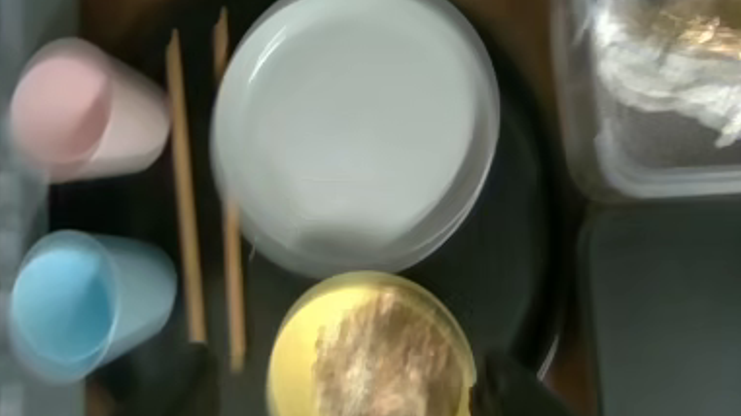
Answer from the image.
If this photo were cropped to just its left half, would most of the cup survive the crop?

yes

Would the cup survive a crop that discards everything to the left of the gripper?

no

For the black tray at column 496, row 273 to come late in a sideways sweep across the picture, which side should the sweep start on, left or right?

left

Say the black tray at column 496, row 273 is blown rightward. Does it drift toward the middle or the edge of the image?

the edge

